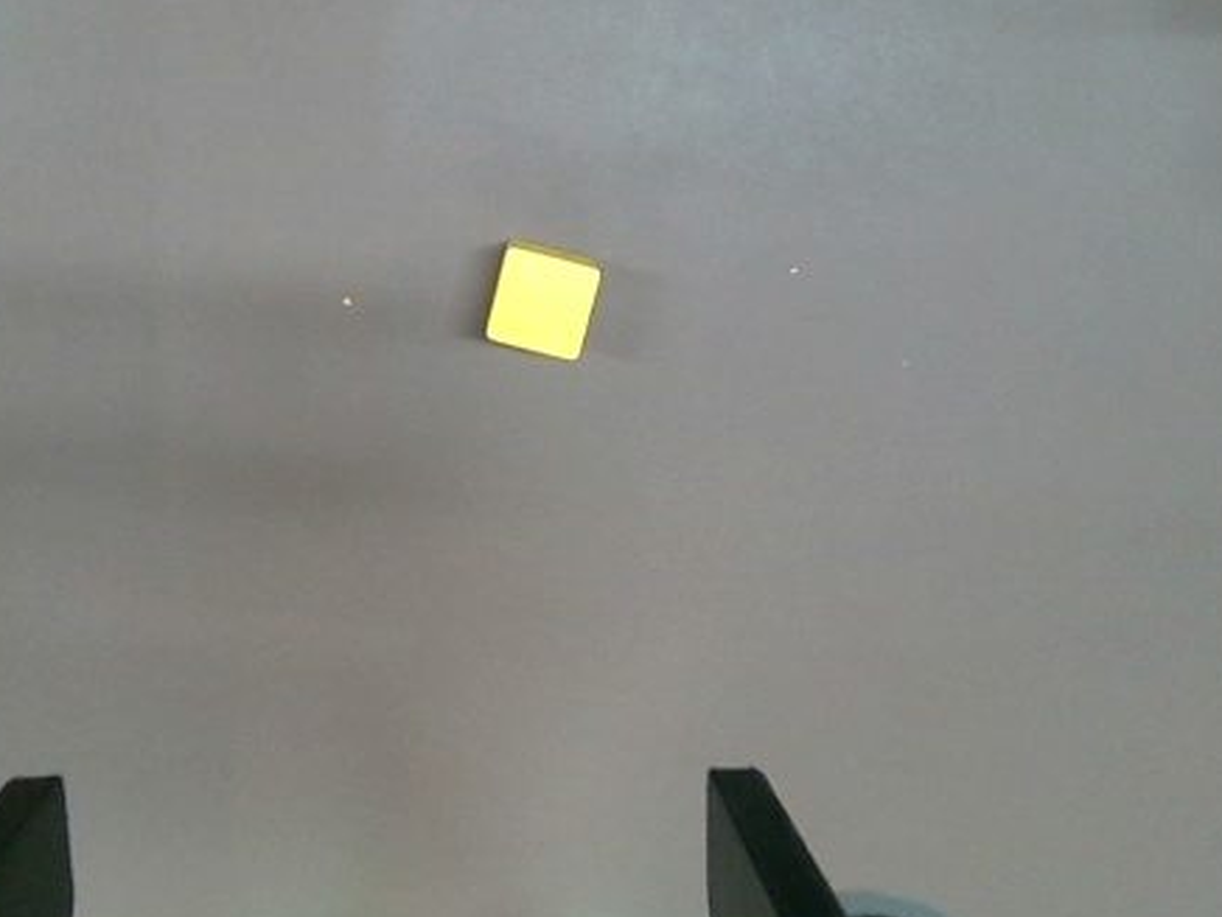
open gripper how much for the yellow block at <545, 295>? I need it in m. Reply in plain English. It measures about 0.049 m.
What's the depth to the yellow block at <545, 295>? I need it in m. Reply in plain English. The depth is 0.561 m.
